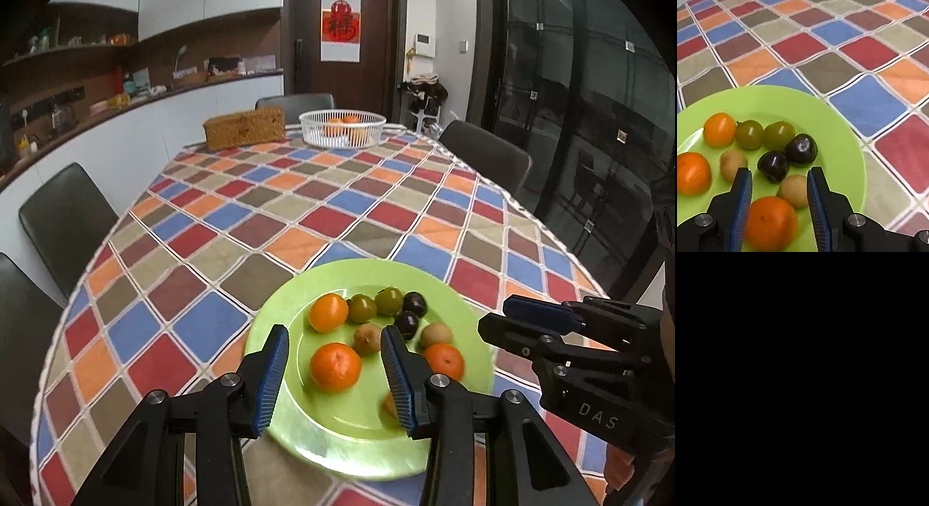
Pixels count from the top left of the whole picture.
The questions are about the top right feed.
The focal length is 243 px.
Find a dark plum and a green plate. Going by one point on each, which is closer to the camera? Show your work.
Dark plum: pixel (773, 166), depth ≈ 18.9 cm
Green plate: pixel (838, 129), depth ≈ 21.5 cm
Compare the depths: 18.9 < 21.5
Answer: dark plum
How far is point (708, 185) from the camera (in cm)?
20.0
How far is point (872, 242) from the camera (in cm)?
6.1
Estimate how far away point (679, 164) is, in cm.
19.2
